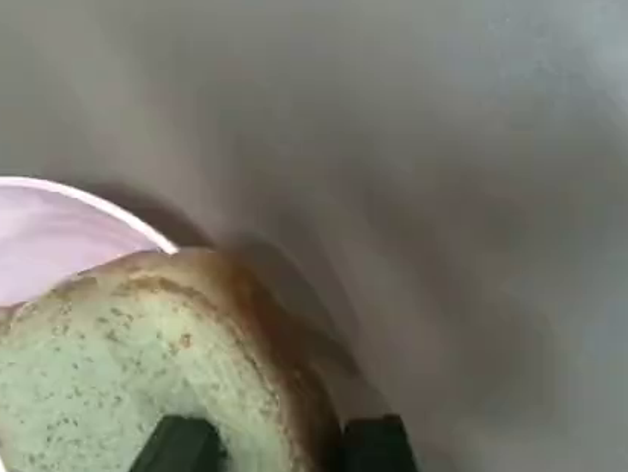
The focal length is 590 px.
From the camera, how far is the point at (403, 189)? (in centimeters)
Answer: 17.7
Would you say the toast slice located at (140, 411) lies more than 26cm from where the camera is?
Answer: no
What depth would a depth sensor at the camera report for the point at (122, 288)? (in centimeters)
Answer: 15.4
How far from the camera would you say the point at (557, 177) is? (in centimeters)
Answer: 16.3
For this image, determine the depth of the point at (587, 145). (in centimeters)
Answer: 16.0
